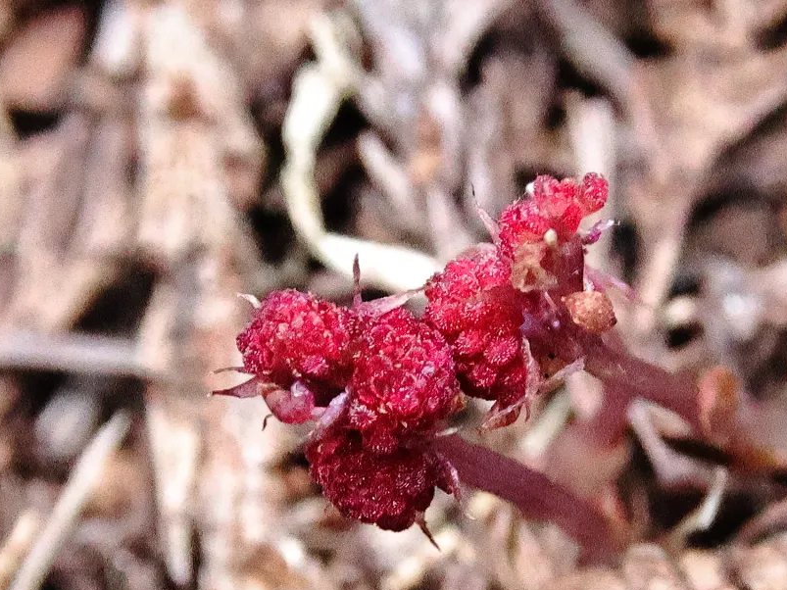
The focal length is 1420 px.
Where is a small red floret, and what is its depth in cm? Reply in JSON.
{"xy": [480, 325], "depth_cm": 4.8}
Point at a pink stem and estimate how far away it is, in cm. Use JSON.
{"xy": [529, 494], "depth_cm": 5.6}
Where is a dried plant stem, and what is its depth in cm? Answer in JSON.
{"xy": [57, 535], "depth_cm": 6.8}
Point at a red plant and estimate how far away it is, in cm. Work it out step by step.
Location: (446, 363)
Endpoints: (285, 421), (607, 300)
Size in the image = √((607 - 285)² + (421 - 300)²) = 344 px
Actual size ≈ 1.2 cm
Distance = focal length · actual size / size in the image = 1420 · 1.2 / 344 = 5.0 cm
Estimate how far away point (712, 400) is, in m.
0.060
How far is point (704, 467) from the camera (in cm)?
6.5
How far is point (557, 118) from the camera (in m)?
0.079
